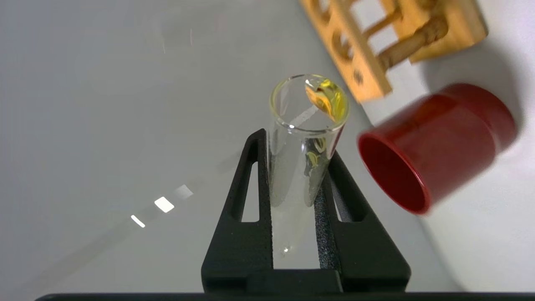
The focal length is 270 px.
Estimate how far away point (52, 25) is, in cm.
34.6
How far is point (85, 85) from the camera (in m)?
0.360
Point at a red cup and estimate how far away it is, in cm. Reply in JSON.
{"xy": [428, 149], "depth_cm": 18.8}
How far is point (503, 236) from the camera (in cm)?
27.8
